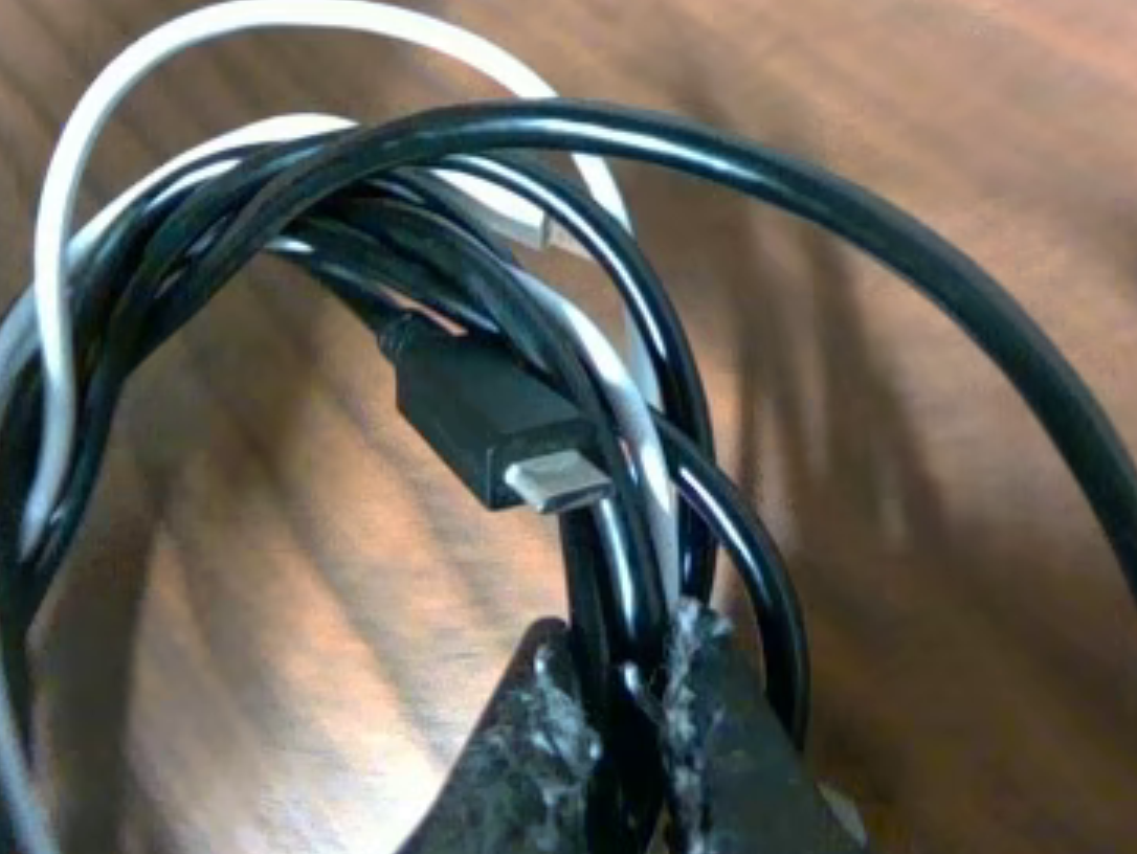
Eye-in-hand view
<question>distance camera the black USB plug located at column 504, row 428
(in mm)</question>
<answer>Close to 90 mm.</answer>
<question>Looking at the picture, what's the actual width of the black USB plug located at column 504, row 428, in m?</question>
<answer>Looks like 0.01 m.</answer>
